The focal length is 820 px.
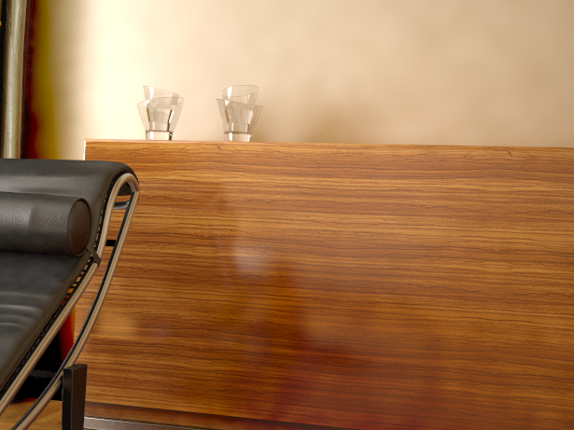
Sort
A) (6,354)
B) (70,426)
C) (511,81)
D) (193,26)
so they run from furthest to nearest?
(193,26), (511,81), (70,426), (6,354)

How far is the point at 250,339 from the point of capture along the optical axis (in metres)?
2.45

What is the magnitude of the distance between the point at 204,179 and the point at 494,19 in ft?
3.68

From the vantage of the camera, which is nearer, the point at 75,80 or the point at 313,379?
the point at 313,379

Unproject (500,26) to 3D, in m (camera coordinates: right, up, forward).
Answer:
(0.71, 0.63, 2.76)

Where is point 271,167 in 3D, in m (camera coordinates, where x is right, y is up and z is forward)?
(-0.05, 0.14, 2.45)

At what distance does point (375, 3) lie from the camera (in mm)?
2836

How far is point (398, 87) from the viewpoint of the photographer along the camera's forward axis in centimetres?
282

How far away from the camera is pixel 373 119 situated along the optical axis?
2.83m

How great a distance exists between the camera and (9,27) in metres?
2.83

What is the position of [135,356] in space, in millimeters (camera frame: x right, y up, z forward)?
(-461, -431, 2516)

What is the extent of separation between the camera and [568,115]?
2.72 metres

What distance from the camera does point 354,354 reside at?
94.4 inches

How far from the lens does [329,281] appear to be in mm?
2412

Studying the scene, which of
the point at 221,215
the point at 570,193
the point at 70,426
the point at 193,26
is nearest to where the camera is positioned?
the point at 70,426

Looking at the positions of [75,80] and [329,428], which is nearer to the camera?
[329,428]

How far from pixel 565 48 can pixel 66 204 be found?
176cm

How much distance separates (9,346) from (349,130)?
1.58 meters

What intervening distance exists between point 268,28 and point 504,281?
48.0 inches

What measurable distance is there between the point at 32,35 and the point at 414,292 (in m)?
1.76

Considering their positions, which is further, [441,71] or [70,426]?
[441,71]

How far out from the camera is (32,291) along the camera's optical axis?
5.64 ft

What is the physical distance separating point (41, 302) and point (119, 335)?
0.86m
